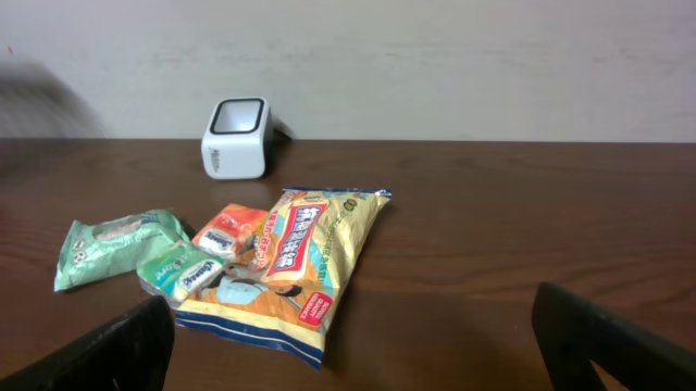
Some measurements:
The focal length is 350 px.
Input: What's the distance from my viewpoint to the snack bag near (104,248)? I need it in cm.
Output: It's about 33.5 cm away.
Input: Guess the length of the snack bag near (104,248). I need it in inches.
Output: Best guess, 4.6 in.
